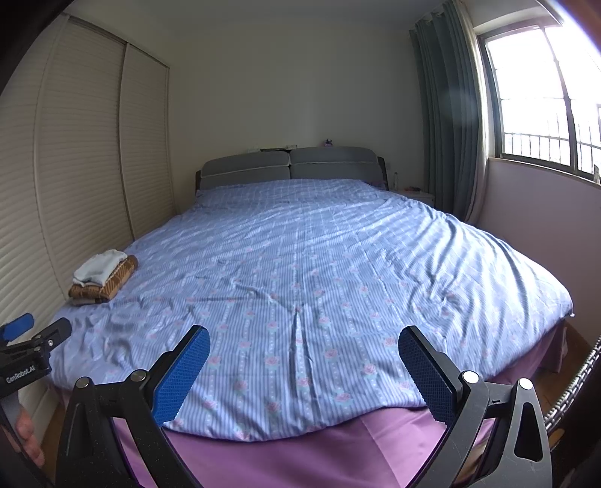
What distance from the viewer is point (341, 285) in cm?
49.3

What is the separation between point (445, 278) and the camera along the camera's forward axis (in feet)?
1.556

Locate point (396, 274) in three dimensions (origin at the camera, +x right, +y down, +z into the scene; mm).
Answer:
(219, 39, 518)

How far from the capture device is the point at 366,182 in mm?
2060

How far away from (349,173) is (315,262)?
1704 millimetres

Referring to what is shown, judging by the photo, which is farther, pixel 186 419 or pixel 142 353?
pixel 142 353

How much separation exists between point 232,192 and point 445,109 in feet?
7.292

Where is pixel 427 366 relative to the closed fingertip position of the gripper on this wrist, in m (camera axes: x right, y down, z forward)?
(0.047, 0.006, -0.055)

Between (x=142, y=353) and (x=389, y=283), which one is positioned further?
(x=389, y=283)

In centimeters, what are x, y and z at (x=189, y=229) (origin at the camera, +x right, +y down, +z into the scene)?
(-54.7, -13.9, 101.0)

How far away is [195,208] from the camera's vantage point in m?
1.634

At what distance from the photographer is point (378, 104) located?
209.6cm

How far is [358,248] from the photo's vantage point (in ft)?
2.204

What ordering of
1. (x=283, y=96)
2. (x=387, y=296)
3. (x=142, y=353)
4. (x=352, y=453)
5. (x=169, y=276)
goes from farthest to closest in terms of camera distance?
(x=283, y=96)
(x=169, y=276)
(x=387, y=296)
(x=142, y=353)
(x=352, y=453)

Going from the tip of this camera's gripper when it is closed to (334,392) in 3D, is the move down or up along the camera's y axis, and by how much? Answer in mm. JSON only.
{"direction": "down", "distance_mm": 139}

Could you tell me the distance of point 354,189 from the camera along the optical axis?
67.99 inches

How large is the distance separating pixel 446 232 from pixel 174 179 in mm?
2646

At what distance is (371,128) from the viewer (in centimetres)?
220.6

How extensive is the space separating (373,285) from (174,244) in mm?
774

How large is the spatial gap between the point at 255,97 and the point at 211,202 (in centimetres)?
136.5

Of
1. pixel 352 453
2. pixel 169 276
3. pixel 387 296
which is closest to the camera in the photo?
pixel 352 453

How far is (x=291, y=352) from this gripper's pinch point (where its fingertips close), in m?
0.227

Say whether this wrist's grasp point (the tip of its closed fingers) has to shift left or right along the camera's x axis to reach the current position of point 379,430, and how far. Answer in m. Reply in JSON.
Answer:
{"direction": "right", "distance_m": 0.094}

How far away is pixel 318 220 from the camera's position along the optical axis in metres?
0.963

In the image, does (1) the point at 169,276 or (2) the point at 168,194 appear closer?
(1) the point at 169,276

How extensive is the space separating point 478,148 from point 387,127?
3.822 feet

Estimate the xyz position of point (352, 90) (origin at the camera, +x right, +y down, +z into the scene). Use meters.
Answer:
(0.534, -1.859, 2.035)
